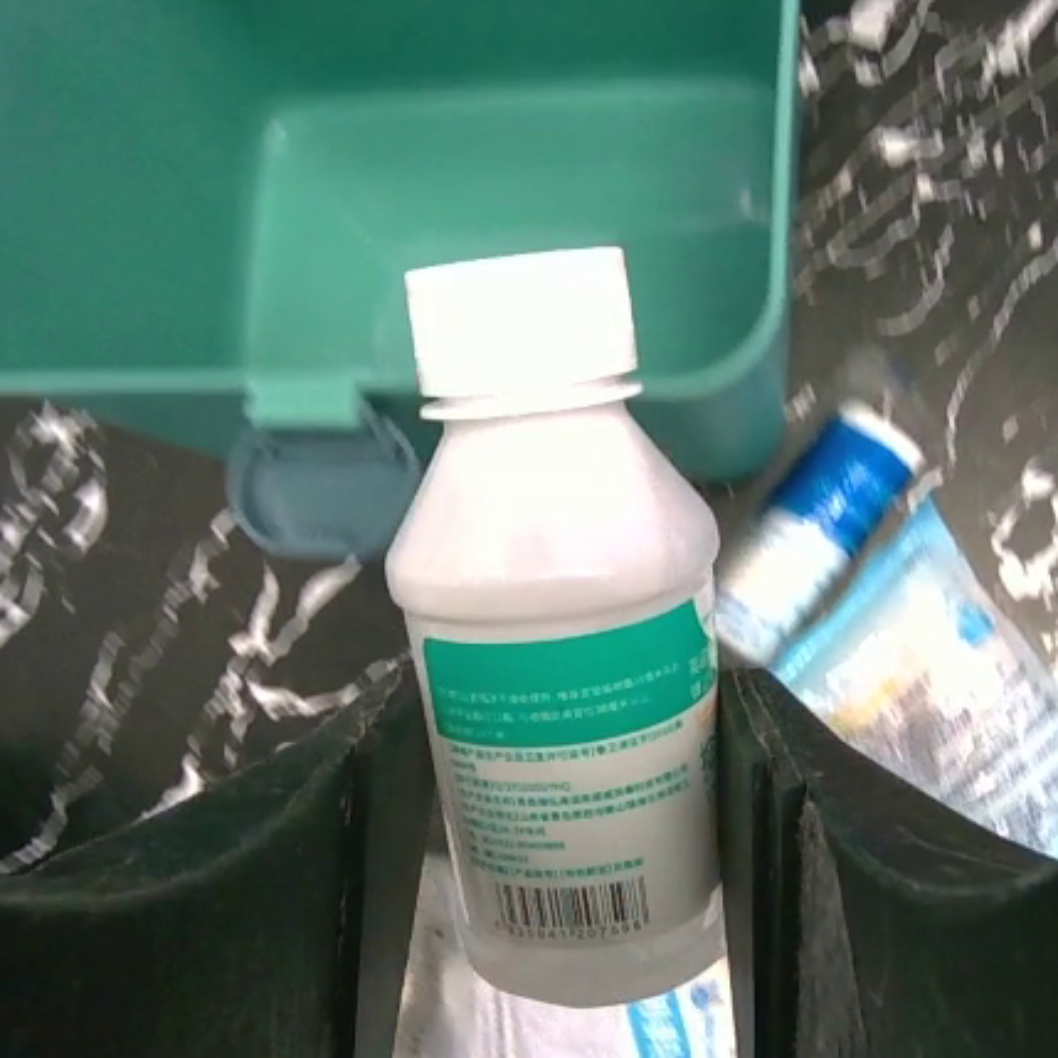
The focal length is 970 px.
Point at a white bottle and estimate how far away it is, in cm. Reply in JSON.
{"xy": [551, 553], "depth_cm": 12.1}
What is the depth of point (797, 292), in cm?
33.0
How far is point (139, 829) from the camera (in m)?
0.082
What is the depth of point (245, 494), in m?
0.236
